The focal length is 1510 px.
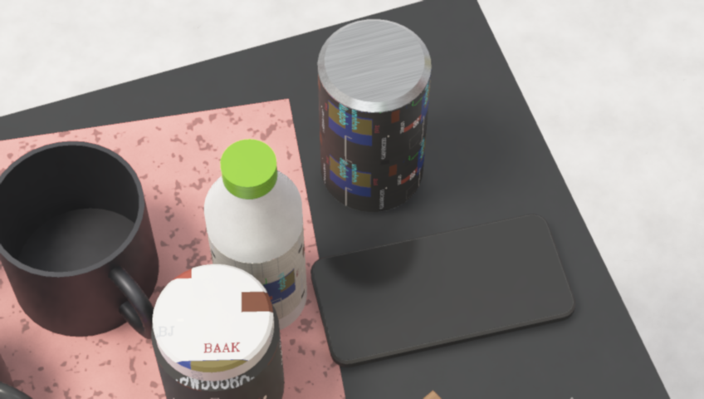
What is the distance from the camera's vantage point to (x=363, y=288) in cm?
92.6

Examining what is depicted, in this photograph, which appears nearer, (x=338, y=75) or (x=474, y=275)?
(x=338, y=75)

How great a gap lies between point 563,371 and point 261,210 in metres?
0.22

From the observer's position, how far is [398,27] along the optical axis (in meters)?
0.89

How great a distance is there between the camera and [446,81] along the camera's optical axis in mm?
1015

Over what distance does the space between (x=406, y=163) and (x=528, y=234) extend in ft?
0.30

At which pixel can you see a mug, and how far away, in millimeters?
(75,230), 951 millimeters

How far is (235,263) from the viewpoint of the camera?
0.84 meters

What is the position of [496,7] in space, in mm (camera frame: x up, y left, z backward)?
(232, -175, -1821)

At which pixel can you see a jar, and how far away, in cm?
[217,337], 81.0 cm

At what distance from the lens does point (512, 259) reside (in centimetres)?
93.6

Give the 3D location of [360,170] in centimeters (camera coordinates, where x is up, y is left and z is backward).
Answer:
(1.7, -0.5, -91.6)

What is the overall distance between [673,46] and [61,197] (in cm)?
103.4

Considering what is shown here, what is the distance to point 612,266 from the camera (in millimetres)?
1641

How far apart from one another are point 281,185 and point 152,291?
152 mm

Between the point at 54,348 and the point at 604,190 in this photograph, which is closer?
the point at 54,348

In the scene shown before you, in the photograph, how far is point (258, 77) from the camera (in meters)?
1.02

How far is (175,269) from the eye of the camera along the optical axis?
3.089ft
